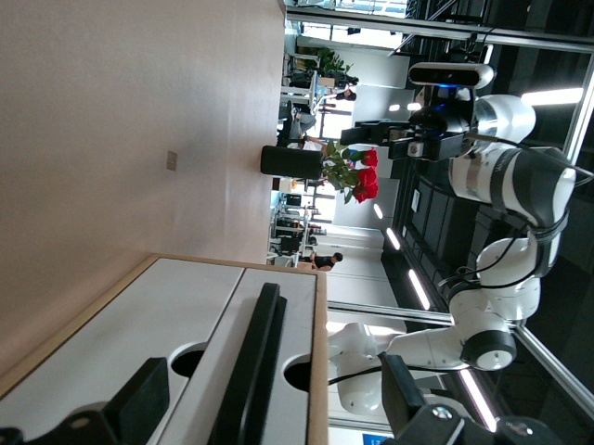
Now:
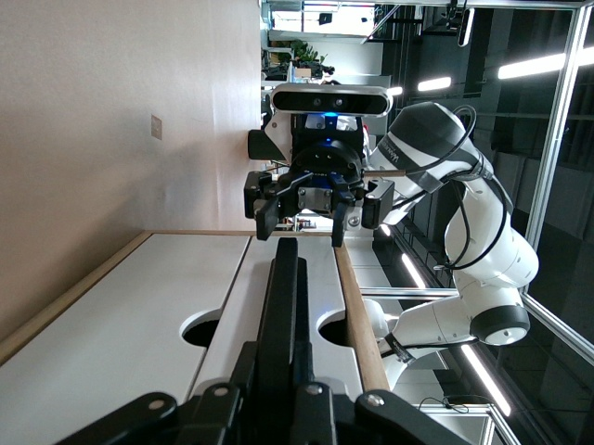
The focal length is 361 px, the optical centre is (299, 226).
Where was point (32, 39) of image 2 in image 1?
[73, 109]
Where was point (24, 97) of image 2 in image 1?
[62, 157]
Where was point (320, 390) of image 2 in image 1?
on the gripper
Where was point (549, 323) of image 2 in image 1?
[542, 357]
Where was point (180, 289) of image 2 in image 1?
[175, 319]
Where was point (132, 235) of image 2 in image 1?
[140, 257]
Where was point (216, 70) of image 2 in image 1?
[234, 96]
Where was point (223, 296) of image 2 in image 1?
[210, 329]
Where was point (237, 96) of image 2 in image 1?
[253, 116]
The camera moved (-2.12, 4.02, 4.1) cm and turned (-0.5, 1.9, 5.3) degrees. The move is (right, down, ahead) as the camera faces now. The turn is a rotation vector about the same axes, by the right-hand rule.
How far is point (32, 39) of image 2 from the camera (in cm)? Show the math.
In image 1: (73, 109)
Lens distortion: small
With the camera's turn undone = (73, 109) rotated by (0.5, -1.9, -5.3) degrees = (45, 125)
Disparity in y = 125 − 39 = 86 px
Pixels from centre = 125 − 226 = -101 px
Depth = (focal length × move down − pixels from centre × move ahead) / disparity = (361 × 4.02 − (-101) × 4.1) / 86 = (1451.22 − (-414.1)) / 86 = 1865.32 / 86 = 21.7 cm
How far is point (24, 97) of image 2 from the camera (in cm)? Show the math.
In image 1: (62, 157)
Lens distortion: small
With the camera's turn undone = (62, 157) rotated by (0.5, -1.9, -5.3) degrees = (38, 175)
Disparity in y = 175 − 97 = 78 px
Pixels from centre = 175 − 226 = -51 px
Depth = (focal length × move down − pixels from centre × move ahead) / disparity = (361 × 4.02 − (-51) × 4.1) / 78 = (1451.22 − (-209.1)) / 78 = 1660.32 / 78 = 21.3 cm
